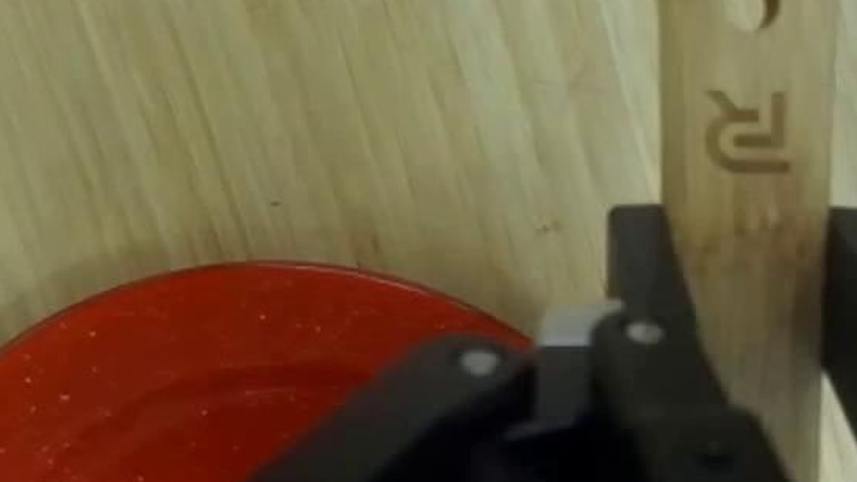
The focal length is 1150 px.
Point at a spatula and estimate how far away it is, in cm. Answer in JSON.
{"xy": [748, 205], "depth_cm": 16.0}
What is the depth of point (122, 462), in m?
0.345
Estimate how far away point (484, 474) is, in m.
0.114
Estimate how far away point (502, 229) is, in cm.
35.4
